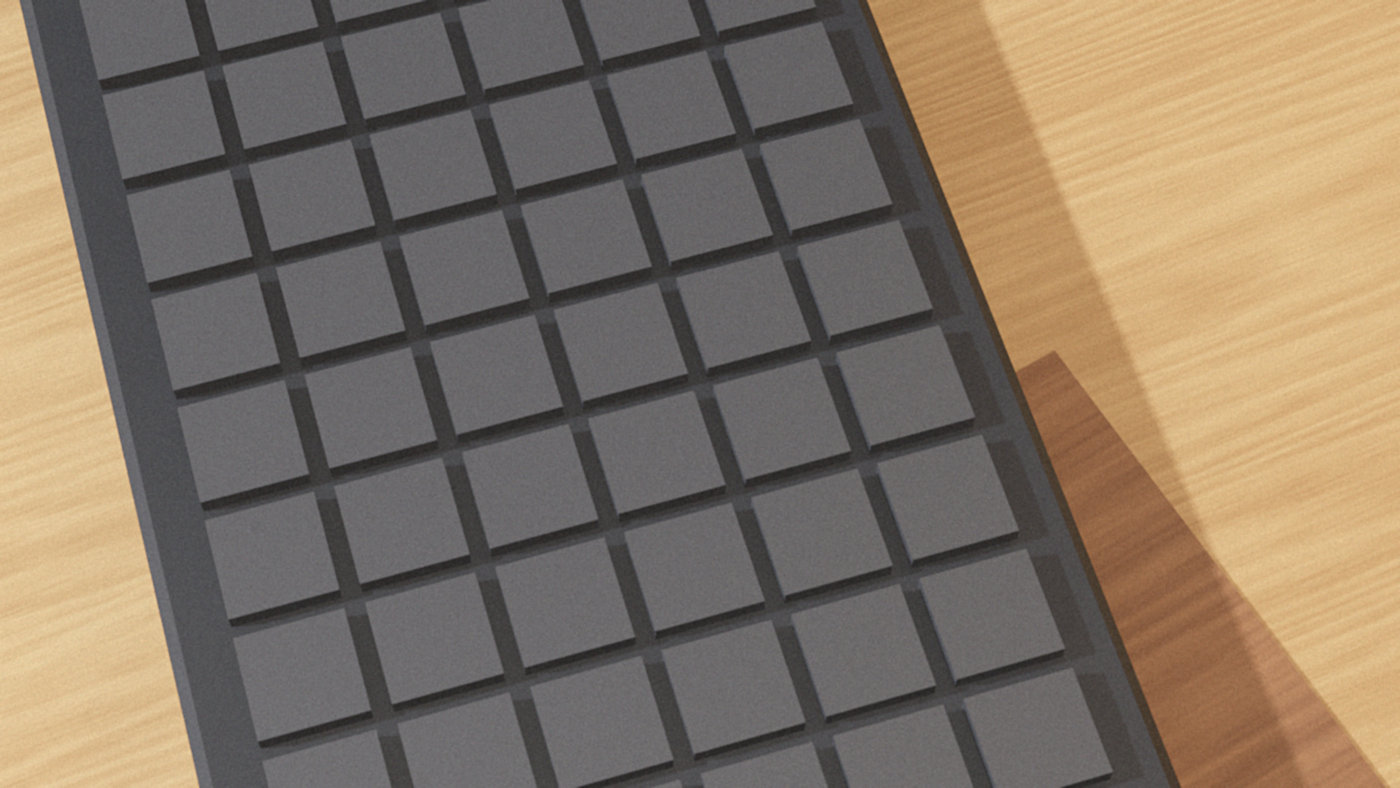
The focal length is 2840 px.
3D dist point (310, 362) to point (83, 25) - 7.3 cm
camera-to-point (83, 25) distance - 44.9 cm
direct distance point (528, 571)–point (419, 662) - 2.0 cm
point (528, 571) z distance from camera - 40.2 cm
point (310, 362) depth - 42.0 cm
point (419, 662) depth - 39.5 cm
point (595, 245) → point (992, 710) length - 9.3 cm
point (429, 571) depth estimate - 40.4 cm
